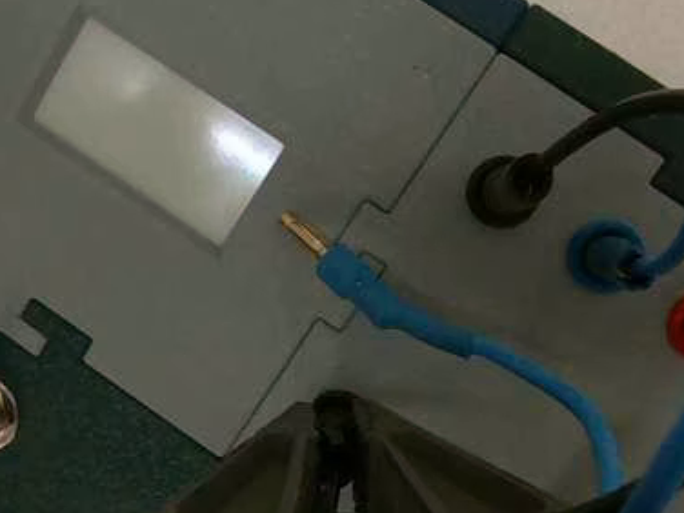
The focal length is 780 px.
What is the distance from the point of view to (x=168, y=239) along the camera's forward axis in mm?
161

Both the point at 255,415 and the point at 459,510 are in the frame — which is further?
the point at 255,415

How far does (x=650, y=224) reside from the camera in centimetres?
15.2

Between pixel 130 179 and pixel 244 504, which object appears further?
pixel 130 179

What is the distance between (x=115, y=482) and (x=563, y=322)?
101mm

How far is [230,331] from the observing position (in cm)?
16.1

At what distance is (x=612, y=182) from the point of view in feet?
0.50

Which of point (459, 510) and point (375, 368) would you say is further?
point (375, 368)

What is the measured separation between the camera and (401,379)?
0.16 m

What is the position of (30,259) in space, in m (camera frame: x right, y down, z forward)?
(-0.068, 0.001, 0.164)

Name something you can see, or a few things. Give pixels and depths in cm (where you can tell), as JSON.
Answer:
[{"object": "black wire", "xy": [633, 102]}, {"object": "blue socket", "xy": [608, 251], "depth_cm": 15.0}, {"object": "black socket", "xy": [506, 190]}]

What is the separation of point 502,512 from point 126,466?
0.10 metres

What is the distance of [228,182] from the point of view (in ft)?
0.52

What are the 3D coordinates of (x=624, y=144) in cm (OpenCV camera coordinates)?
(5.3, -2.1, 15.1)

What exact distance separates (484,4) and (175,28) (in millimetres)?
61

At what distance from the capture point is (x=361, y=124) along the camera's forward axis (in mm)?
155

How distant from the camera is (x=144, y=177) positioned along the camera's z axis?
16.0 centimetres

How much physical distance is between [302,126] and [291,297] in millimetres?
35
